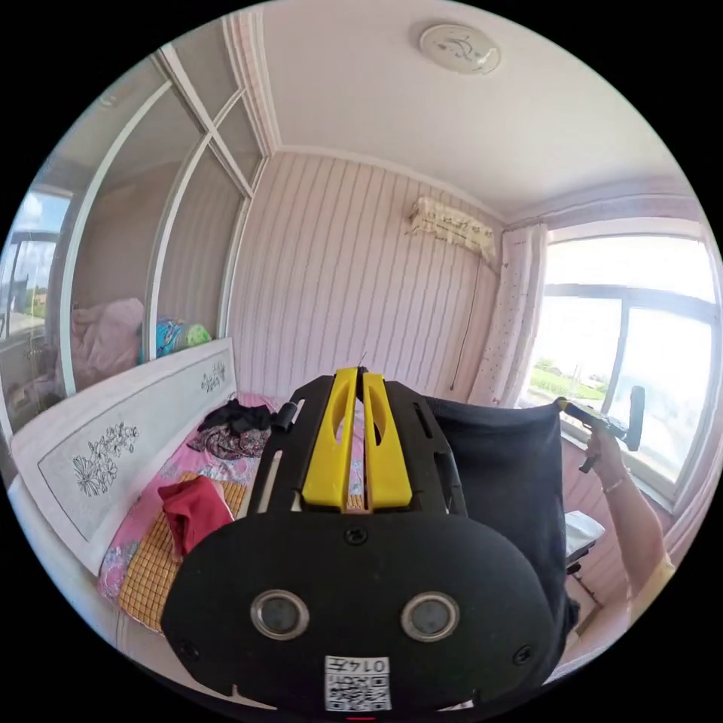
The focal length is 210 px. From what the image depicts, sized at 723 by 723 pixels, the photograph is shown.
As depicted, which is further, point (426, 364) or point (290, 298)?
point (426, 364)

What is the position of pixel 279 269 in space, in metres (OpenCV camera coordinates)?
(-0.941, -1.111, 2.095)

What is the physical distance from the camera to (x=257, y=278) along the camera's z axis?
206.8 centimetres

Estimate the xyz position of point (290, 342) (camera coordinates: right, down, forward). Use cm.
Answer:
(-85.3, -31.1, 234.3)

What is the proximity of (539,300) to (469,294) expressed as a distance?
96.7 centimetres

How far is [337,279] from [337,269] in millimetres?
113

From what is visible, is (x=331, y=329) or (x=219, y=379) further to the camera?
(x=331, y=329)

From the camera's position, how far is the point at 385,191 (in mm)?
2044

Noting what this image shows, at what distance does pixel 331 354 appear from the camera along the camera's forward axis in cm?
248.5

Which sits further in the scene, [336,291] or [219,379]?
[336,291]

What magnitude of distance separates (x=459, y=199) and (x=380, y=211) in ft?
4.057

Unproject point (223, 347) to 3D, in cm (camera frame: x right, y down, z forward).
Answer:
(-145.1, -22.3, 189.1)

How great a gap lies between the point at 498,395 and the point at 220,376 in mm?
3280

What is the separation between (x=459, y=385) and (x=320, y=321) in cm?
214.6

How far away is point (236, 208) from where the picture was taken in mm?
1661

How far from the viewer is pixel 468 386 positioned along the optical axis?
2993 mm

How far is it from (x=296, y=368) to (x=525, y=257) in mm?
3362

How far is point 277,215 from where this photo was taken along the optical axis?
190.9cm

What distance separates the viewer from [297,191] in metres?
1.863

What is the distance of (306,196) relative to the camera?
1.906m

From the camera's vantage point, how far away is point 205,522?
0.550 metres
